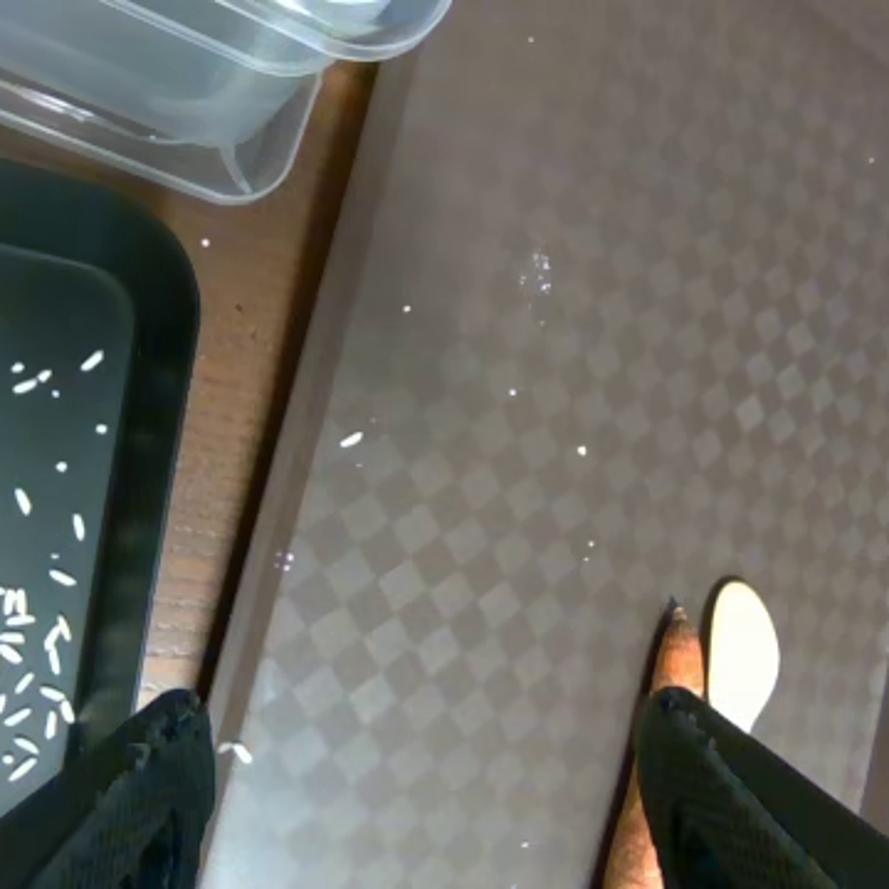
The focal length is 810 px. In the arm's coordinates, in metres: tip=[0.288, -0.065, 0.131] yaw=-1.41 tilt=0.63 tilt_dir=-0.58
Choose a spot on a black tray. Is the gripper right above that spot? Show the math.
Black tray: pixel (80, 267)
Spot straight below the gripper: (193, 562)
Gap right in the picture ≈ -0.030 m
Gap up in the picture ≈ 0.078 m
Picture right, in the arm's axes = (cos(yaw), sin(yaw)) = (cos(-1.41), sin(-1.41)) = (0.160, -0.987)
Picture up, in the arm's axes = (-sin(yaw), cos(yaw)) = (0.987, 0.160)
Move = gap right × picture right + gap up × picture up = -0.030 × (0.160, -0.987) + 0.078 × (0.987, 0.160) = (0.072, 0.042) m
Goal = tip + move = (0.288, -0.065) + (0.072, 0.042) = (0.360, -0.023) m
Distance to move = √(0.072² + 0.042²) = 0.083 m
Lined up (within 0.02 m)? 0.083 ≥ 0.02, so no
